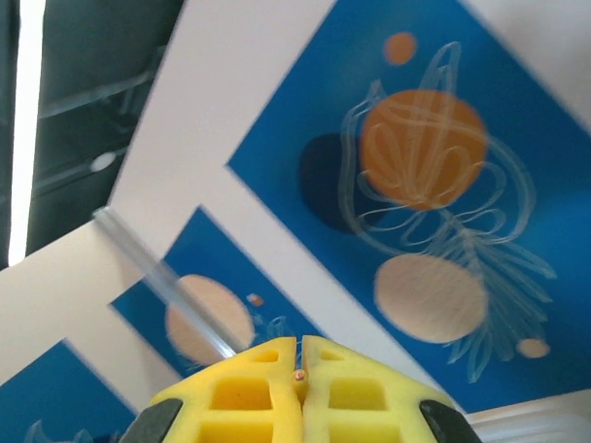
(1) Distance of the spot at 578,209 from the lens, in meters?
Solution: 0.432
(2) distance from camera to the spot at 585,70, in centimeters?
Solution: 37.1
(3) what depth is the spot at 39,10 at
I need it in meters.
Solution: 1.591
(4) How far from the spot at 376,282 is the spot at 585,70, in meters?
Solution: 0.389
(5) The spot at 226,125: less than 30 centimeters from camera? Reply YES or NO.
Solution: NO
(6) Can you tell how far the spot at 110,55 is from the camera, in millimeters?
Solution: 3010
